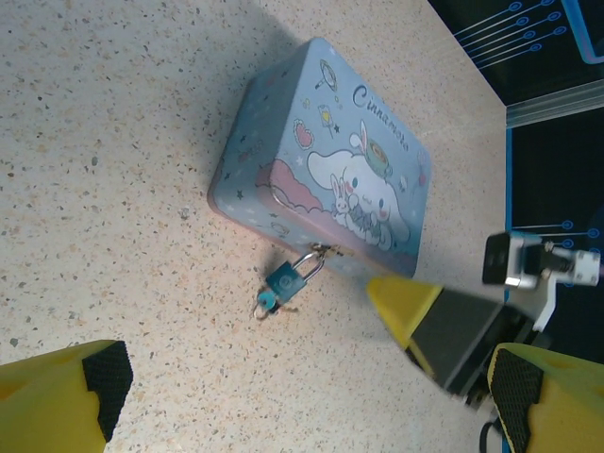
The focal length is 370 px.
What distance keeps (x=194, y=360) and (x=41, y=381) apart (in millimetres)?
195

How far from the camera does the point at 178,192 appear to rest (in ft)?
0.829

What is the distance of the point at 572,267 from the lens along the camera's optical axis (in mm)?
253

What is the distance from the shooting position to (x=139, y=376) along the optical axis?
226 millimetres

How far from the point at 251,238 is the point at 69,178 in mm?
131

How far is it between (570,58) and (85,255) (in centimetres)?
81.9

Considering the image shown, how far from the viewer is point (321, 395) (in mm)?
333

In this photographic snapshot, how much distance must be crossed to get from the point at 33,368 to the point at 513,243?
0.934 ft

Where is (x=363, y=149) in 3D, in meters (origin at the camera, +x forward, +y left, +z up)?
(0.273, -0.046, 0.057)

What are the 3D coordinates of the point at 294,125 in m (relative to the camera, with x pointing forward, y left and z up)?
(0.229, 0.004, 0.062)

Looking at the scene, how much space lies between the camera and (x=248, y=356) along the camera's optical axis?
0.283 m

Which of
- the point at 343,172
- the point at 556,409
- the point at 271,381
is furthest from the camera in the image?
the point at 271,381

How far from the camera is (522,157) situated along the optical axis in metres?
0.791

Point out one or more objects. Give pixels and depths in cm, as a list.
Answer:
- lavender cartoon tin [321, 160]: 24.2 cm
- tiny blue padlock [287, 276]: 29.2 cm
- small key [265, 301]: 29.2 cm

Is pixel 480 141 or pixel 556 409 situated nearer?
pixel 556 409

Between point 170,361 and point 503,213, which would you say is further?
point 503,213

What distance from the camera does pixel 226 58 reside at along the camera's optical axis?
28.8cm

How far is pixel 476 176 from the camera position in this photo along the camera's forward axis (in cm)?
62.7
